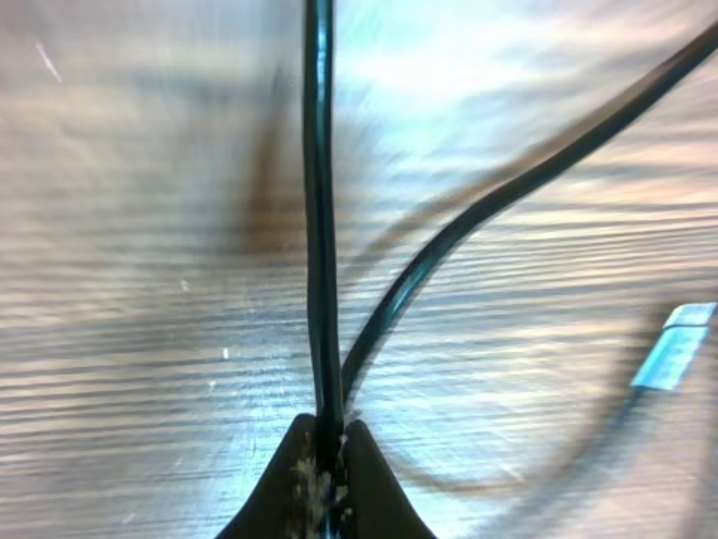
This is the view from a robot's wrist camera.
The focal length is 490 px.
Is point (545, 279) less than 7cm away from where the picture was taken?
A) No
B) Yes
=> A
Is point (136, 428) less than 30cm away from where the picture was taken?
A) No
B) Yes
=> B
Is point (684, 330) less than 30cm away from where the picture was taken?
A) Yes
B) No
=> A
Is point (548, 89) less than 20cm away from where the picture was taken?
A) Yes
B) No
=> A
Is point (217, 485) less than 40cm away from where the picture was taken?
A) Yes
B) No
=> A
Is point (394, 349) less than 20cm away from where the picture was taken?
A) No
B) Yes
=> B
